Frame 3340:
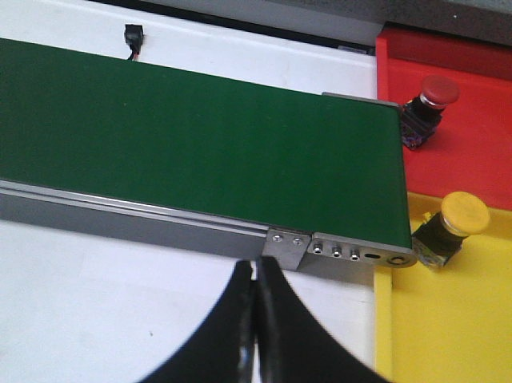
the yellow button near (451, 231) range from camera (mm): 312
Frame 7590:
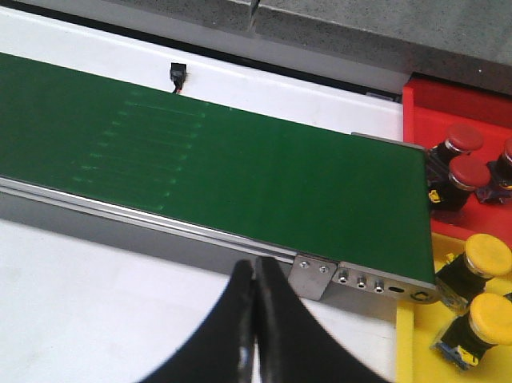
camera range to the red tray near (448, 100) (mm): 529
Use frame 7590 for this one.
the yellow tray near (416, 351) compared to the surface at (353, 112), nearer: yellow tray near (416, 351)
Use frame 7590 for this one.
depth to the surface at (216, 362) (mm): 66
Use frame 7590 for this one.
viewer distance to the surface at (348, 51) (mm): 506
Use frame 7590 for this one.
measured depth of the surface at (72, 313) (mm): 329
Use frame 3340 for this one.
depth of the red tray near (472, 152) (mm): 446
